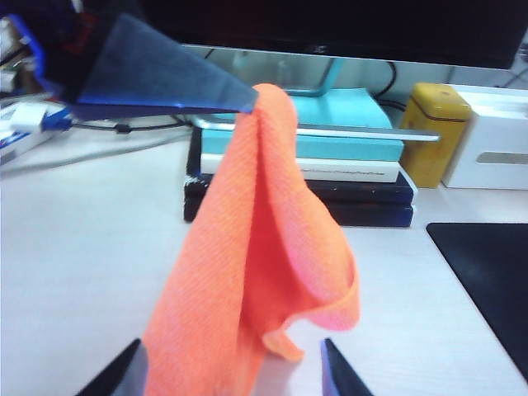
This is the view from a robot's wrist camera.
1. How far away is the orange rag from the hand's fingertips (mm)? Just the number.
65
